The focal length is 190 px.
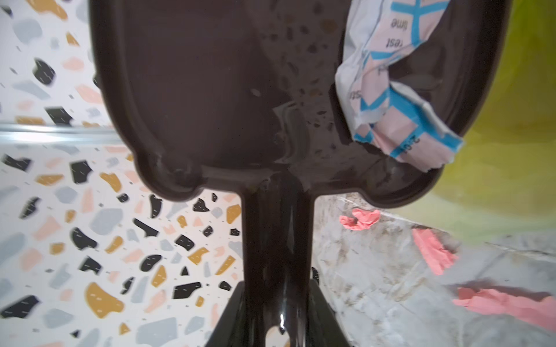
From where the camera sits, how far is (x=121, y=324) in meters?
0.366

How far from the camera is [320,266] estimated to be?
517 mm

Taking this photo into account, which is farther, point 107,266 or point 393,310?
point 107,266

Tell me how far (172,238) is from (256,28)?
491 mm

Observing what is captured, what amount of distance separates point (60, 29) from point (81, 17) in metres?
0.041

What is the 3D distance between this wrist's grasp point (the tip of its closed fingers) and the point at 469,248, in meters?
0.329

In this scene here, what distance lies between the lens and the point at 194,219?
513 mm

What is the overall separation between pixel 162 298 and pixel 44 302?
183mm

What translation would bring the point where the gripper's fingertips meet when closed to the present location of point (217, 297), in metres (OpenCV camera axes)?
(-0.131, 0.195, 0.358)

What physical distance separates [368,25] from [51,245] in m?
0.578

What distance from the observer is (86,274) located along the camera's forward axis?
1.236 ft

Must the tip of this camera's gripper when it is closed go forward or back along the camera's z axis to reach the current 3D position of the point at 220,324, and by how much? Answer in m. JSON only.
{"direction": "back", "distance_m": 0.033}

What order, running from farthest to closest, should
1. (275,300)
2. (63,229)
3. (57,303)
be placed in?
(63,229)
(57,303)
(275,300)

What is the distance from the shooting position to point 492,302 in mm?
251

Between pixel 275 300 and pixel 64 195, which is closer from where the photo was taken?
pixel 275 300

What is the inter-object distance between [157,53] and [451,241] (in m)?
0.396

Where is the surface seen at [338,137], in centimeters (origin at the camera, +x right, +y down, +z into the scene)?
(2.8, -1.9, 8.6)

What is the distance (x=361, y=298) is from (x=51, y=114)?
0.769 m

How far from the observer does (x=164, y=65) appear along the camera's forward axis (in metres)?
0.084

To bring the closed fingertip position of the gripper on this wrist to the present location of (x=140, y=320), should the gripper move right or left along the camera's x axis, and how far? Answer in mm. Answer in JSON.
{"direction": "left", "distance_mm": 260}

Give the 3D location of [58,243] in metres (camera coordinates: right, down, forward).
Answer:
(-0.422, 0.109, 0.380)

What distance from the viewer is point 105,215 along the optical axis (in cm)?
43.4

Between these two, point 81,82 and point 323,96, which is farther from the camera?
point 81,82

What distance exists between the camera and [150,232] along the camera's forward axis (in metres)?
0.456

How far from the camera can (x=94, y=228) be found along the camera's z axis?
41.6 centimetres

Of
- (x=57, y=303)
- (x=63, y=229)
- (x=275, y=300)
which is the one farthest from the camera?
(x=63, y=229)

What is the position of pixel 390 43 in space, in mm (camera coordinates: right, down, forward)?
(46, -51, 77)
